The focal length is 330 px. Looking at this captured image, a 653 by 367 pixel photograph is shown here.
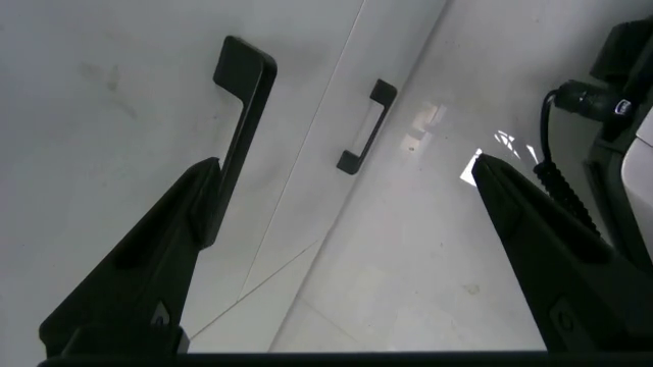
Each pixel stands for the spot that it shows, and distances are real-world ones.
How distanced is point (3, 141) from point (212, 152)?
3.25 inches

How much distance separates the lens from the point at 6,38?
0.079m

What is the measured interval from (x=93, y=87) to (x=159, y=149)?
0.035 meters

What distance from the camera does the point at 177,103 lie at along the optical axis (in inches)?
5.10

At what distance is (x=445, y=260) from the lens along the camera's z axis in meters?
0.547

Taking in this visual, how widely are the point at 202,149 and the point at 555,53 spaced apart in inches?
19.03

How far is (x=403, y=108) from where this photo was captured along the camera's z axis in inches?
20.88

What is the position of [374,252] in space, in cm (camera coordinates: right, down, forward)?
(8.9, 12.0, 59.9)

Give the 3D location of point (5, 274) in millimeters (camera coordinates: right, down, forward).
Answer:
(-106, 29, 108)

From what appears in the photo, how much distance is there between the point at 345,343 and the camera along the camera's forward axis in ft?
2.154

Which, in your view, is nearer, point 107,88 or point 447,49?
point 107,88

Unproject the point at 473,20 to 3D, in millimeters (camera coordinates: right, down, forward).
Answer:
(210, -235, 465)

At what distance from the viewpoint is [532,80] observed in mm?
450

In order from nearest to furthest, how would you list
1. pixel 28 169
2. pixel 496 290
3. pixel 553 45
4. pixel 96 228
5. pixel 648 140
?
pixel 28 169, pixel 96 228, pixel 648 140, pixel 553 45, pixel 496 290

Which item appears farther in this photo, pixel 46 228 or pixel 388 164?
pixel 388 164

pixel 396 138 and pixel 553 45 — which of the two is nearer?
pixel 553 45

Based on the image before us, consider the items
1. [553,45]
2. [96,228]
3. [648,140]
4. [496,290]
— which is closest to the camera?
[96,228]

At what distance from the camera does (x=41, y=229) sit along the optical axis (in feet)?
0.361

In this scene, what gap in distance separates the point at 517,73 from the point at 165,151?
0.484 m

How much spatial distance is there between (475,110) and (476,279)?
0.875 feet

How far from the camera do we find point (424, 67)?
504mm

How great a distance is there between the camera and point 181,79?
128 millimetres

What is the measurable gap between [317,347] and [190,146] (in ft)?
2.150
